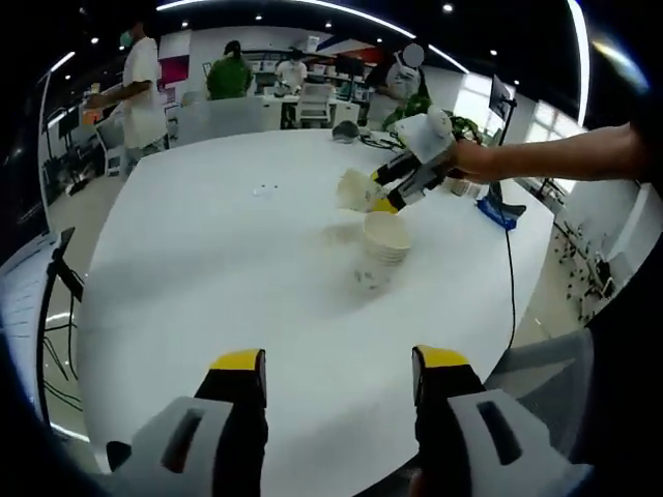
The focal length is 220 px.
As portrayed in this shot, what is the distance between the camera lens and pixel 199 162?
0.619m

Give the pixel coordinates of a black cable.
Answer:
[511,280]

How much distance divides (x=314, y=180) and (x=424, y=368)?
57.4 centimetres

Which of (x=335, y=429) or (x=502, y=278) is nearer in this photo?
(x=335, y=429)

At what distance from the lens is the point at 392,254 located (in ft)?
0.861

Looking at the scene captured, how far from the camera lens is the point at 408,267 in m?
0.399

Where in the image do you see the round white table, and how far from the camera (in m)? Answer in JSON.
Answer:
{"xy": [207, 269], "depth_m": 0.320}

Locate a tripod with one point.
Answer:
(57, 274)

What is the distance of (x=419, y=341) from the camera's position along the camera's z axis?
288mm

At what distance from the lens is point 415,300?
1.126 ft

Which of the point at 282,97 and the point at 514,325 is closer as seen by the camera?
the point at 514,325

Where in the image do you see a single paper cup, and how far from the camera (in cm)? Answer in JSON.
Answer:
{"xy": [357, 191], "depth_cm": 33.9}

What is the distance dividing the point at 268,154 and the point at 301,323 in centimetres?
63.5

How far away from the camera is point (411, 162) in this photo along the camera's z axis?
33.8cm

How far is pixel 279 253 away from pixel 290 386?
0.225m

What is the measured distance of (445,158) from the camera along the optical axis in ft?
0.865

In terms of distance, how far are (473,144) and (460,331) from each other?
29.9 cm

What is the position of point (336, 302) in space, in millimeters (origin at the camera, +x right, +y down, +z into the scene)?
(-1, 80, 321)

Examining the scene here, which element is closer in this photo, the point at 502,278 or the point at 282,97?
the point at 502,278

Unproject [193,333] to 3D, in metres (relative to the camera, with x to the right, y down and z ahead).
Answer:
(-0.197, 0.117, 0.237)

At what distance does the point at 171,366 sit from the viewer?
0.638 ft
